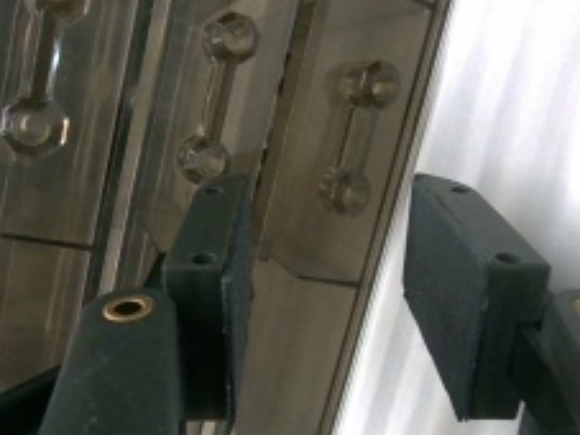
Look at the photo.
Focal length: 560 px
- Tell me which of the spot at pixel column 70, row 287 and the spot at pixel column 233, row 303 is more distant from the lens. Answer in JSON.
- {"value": "spot at pixel column 70, row 287"}
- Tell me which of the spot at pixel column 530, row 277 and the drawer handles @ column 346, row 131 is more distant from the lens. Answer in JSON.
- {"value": "drawer handles @ column 346, row 131"}
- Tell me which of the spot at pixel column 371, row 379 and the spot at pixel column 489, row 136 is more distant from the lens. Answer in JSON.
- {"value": "spot at pixel column 371, row 379"}
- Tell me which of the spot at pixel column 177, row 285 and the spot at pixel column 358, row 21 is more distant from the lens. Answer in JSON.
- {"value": "spot at pixel column 358, row 21"}
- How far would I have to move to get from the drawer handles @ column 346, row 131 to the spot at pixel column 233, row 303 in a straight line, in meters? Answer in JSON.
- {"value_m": 0.067}
